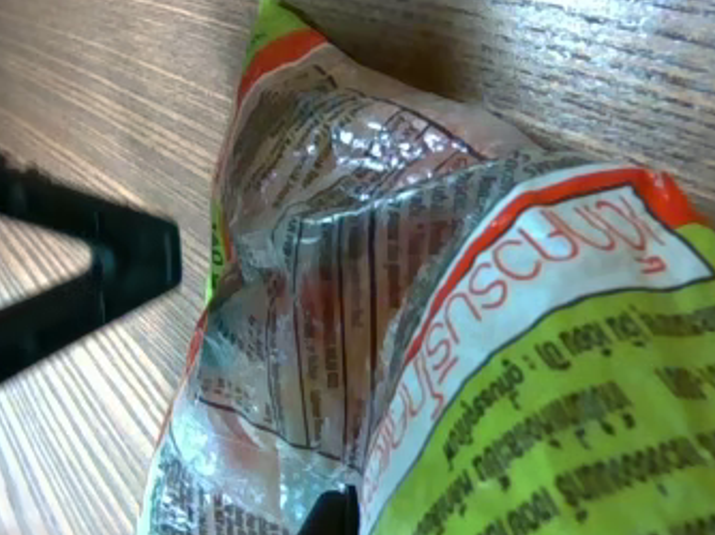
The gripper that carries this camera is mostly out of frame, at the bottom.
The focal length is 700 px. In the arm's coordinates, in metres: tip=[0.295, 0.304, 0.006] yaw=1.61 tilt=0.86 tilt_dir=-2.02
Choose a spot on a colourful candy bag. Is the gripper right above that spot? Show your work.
Colourful candy bag: at (499, 347)
Going straight down, the gripper lands at: (458, 488)
Gap right in the picture: about 0.029 m
Gap up in the picture: about 0.029 m
Picture right, in the arm's axes = (cos(yaw), sin(yaw)) = (cos(1.61), sin(1.61)) = (-0.039, 0.999)
Picture up, in the arm's axes = (-sin(yaw), cos(yaw)) = (-0.999, -0.039)
Move = gap right * picture right + gap up * picture up = 0.029 * (-0.039, 0.999) + 0.029 * (-0.999, -0.039) = (-0.030, 0.028) m
Target = tip + move = (0.295, 0.304) + (-0.030, 0.028) = (0.265, 0.332) m
Distance to move = sqrt((-0.030)^2 + 0.028^2) = 0.041 m
Lined up (within 0.02 m)? 0.041 >= 0.02, so no
